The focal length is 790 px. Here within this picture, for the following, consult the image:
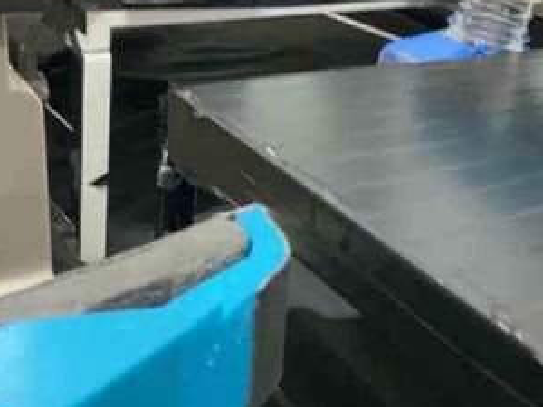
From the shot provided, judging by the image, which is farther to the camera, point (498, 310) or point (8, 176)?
point (8, 176)

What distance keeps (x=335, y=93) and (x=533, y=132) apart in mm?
70

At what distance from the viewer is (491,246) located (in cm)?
21.4

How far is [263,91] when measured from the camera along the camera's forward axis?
0.992ft

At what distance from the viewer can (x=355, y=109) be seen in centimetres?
29.5

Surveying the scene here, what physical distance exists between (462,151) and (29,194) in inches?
8.63

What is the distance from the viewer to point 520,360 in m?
0.179

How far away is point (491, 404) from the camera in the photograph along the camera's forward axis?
188 millimetres

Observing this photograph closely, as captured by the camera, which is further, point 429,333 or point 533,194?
point 533,194

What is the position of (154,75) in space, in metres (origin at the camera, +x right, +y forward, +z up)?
(-0.109, 0.729, 0.121)

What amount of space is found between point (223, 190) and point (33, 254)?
172mm

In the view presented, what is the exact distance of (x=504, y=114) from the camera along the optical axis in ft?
1.012

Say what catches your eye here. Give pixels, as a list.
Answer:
- clear bottle [489, 22]

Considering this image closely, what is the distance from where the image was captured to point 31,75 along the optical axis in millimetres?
410

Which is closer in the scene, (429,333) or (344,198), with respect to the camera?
(429,333)

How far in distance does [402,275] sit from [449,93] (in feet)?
0.457

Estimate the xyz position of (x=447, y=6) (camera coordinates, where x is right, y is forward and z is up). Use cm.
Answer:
(10.8, 49.8, 12.2)

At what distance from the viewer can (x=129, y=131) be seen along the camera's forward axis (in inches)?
24.43
